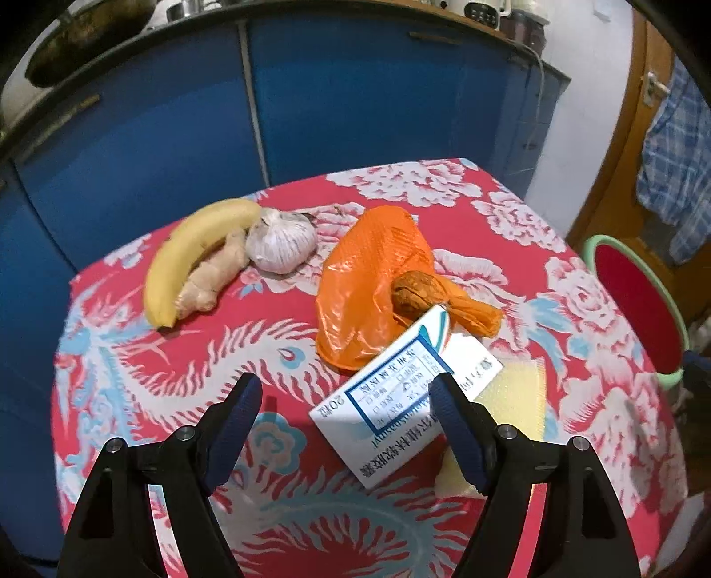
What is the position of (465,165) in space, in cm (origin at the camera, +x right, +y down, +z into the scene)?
(16.3, -19.4, 32.5)

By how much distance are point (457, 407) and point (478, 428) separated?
0.013 meters

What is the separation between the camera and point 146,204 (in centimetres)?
31.3

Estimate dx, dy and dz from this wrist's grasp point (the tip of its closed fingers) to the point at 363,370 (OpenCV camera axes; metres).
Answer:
(0.007, -0.002, 0.002)

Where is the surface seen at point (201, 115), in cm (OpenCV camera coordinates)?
(-20.7, -26.4, 27.4)

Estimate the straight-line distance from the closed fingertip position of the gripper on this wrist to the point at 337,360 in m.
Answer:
0.020

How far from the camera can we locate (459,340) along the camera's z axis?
0.412 ft

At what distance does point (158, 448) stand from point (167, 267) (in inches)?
6.14

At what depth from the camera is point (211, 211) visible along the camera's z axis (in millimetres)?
209

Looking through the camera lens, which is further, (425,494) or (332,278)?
(332,278)

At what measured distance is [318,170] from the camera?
46.3 cm

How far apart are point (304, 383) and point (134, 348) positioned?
145 mm

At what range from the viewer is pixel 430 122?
50.0cm

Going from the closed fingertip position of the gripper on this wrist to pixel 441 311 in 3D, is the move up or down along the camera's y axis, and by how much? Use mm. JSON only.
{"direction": "up", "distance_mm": 31}

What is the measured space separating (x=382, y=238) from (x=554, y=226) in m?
1.395

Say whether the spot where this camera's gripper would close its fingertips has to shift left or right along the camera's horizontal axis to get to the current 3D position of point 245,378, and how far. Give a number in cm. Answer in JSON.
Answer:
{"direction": "left", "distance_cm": 4.4}

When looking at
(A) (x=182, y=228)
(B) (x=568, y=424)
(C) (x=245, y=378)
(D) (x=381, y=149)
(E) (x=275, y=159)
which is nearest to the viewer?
(C) (x=245, y=378)

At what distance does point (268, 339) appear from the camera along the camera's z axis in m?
0.174

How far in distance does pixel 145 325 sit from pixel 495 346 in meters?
0.267

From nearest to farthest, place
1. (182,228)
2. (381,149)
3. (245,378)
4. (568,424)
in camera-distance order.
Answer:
(245,378) < (568,424) < (182,228) < (381,149)

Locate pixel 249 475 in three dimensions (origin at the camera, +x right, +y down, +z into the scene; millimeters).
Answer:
(-55, 94, 123)

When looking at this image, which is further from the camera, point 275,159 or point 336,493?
point 275,159

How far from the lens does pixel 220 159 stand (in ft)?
1.125

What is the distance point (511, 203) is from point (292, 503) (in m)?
0.356

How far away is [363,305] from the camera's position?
0.511 feet

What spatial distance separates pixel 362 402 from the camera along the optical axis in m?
0.125

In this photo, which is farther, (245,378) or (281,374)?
(281,374)
